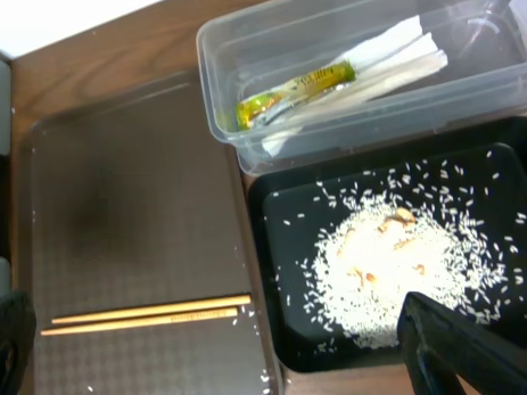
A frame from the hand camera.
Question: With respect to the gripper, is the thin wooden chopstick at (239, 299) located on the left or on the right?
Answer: Right, judging by the image.

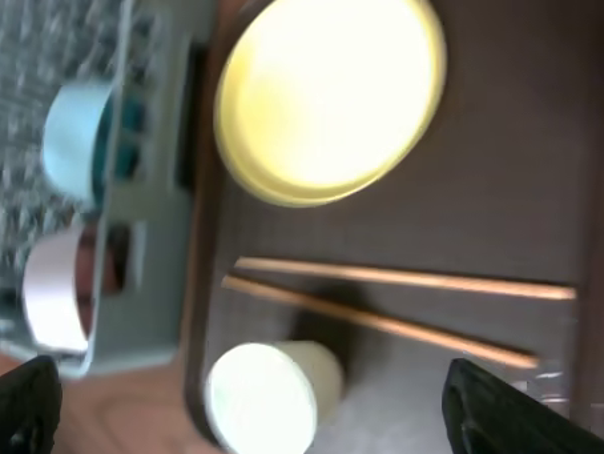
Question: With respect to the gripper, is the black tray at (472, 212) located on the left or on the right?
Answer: Right, judging by the image.

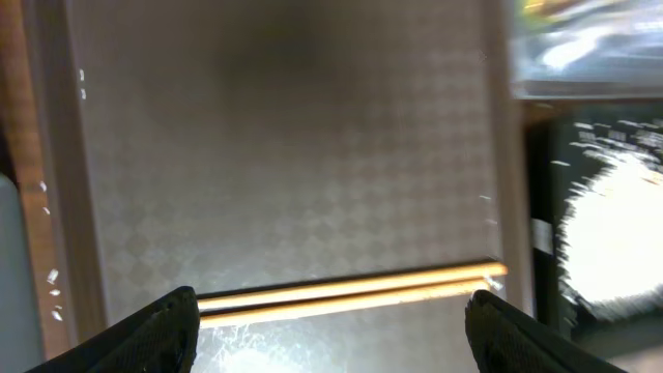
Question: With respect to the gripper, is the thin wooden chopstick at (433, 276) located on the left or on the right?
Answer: Right, judging by the image.

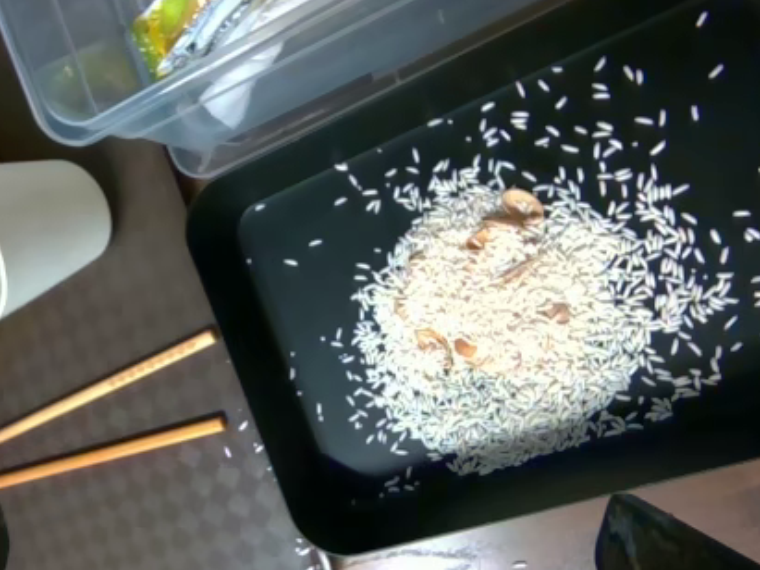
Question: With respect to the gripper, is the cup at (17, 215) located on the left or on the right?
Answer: Left, judging by the image.

